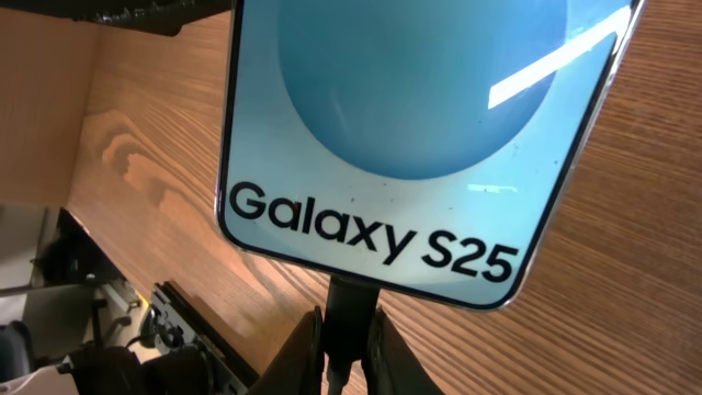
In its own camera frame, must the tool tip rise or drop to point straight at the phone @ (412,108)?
up

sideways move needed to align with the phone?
right by 0.5 inches

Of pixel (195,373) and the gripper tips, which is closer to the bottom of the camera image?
pixel (195,373)

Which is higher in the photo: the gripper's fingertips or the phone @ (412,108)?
the phone @ (412,108)

